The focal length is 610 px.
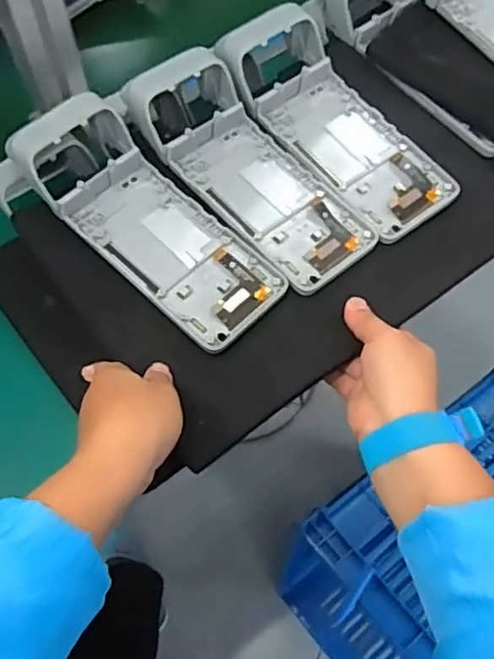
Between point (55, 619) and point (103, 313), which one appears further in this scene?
point (103, 313)

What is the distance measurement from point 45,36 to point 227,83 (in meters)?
0.143

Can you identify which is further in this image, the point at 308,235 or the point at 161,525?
the point at 161,525

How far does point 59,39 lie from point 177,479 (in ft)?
2.804

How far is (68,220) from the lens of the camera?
0.455 meters

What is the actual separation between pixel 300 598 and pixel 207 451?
73.0 centimetres

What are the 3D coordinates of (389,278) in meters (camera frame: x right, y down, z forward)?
(0.106, -0.038, 0.456)

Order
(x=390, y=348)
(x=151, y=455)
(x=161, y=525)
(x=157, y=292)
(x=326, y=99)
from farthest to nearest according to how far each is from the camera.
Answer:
1. (x=161, y=525)
2. (x=326, y=99)
3. (x=157, y=292)
4. (x=390, y=348)
5. (x=151, y=455)

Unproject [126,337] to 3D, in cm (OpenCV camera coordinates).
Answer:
(-8.5, 0.6, 43.1)

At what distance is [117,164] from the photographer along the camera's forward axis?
1.558 feet

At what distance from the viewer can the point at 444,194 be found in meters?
0.485

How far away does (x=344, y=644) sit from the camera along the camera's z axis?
1.011m

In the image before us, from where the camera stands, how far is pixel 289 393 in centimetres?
41.3

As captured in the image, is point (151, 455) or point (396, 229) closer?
point (151, 455)

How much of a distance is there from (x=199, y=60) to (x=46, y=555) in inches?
15.22

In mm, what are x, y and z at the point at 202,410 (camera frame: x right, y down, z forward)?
(-30, 55, 411)

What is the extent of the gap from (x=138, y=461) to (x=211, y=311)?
14.4 cm

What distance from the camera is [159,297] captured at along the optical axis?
43.1cm

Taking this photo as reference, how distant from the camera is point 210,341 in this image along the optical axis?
1.372ft

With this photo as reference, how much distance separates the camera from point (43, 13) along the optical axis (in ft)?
1.510

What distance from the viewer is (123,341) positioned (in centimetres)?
43.2

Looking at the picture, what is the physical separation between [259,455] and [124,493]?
0.942 metres

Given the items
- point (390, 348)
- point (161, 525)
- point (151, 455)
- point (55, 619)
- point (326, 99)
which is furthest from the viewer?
point (161, 525)
